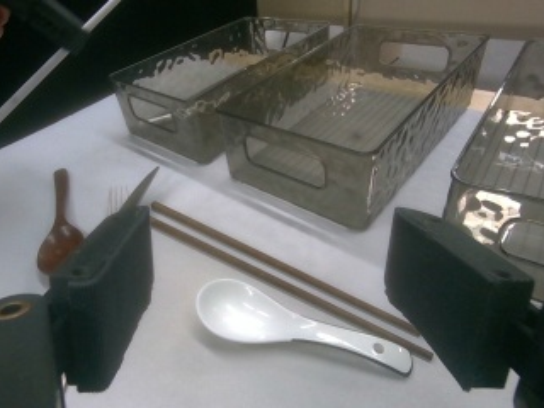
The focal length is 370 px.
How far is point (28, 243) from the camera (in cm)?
35.1
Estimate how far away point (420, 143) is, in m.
0.321
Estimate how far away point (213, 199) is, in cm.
35.8
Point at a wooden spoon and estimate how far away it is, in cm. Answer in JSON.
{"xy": [65, 238], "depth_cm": 31.1}
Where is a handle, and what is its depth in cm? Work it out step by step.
Pixel: (369, 345)
Edges: (309, 329), (412, 363)
Apparent span = sqrt((412 - 309)^2 + (363 - 329)^2) = 108 px
Actual span: about 6.0 cm
Distance from the camera = focal length * actual span / apparent span = 370 * 6.0 / 108 = 20.6 cm
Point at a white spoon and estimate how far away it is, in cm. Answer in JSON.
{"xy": [242, 315], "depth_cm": 24.9}
